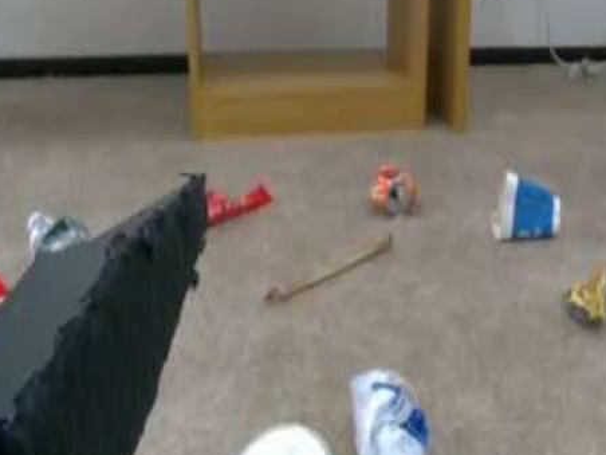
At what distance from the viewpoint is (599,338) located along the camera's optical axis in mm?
868

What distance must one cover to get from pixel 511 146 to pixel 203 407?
1.017 meters

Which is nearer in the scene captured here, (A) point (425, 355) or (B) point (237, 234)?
(A) point (425, 355)

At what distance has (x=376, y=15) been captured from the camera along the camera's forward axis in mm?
2172

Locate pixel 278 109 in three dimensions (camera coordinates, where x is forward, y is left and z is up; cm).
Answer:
(160.9, 5.2, 21.7)

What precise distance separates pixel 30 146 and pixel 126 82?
0.516 m

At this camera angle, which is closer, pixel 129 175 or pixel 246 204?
pixel 246 204

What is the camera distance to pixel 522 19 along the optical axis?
222.4cm

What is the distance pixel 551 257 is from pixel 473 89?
971 millimetres

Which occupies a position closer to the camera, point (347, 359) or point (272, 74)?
point (347, 359)

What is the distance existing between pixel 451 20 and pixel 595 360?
0.935 m

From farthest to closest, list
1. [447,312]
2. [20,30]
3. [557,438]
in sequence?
[20,30] → [447,312] → [557,438]

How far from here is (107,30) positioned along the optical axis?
6.984 ft

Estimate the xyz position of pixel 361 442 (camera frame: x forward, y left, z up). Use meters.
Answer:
(0.681, -0.064, -0.169)

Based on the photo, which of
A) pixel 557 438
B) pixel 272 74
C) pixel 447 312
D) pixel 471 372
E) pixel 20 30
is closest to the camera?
pixel 557 438

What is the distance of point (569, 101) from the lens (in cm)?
187.3

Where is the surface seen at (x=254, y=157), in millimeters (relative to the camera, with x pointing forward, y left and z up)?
(1506, 102, 120)

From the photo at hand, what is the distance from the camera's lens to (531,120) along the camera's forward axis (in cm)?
170.0

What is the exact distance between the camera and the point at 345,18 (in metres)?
2.166

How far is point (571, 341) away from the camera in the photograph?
86.6 cm

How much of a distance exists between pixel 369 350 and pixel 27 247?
0.635m

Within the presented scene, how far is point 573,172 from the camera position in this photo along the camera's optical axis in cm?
138.1

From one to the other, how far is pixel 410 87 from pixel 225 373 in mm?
948
